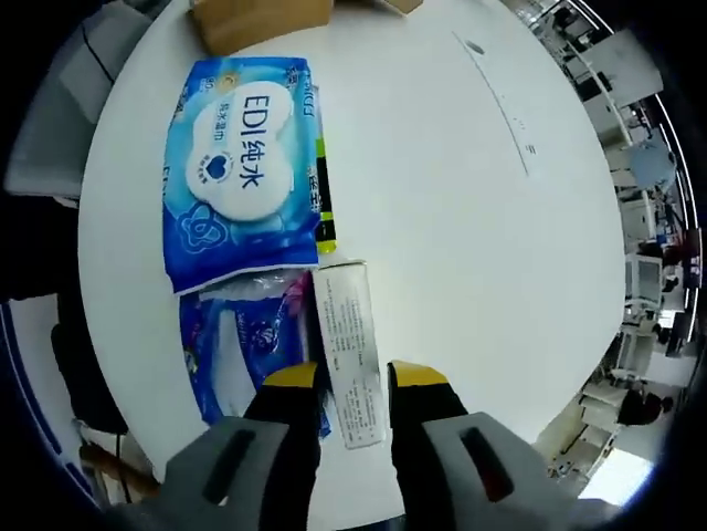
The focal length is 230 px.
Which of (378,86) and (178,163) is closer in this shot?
(178,163)

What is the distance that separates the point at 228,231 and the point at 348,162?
111 mm

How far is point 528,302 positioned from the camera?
0.220 meters

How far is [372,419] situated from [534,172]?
13.34 inches

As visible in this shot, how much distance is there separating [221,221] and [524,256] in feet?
0.965

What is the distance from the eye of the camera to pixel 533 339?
22.3 cm

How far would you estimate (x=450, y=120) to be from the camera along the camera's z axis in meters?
0.204

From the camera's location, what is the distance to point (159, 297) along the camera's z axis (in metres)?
0.147

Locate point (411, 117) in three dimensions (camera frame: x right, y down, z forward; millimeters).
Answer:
(56, -143, 194)

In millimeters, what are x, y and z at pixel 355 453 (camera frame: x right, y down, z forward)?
(1, 192, 176)

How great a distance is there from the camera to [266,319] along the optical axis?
0.119 meters

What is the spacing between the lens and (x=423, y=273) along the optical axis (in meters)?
0.192

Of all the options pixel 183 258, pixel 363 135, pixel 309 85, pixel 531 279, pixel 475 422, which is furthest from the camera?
pixel 531 279

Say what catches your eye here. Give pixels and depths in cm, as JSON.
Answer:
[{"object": "narrow white carton", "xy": [346, 349], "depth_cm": 11.3}, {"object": "blue wipes pack", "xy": [243, 166], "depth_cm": 12.6}]

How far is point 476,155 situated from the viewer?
209 millimetres

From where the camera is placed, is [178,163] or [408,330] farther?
[408,330]

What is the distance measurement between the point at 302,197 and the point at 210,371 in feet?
0.388

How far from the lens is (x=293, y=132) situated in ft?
0.440
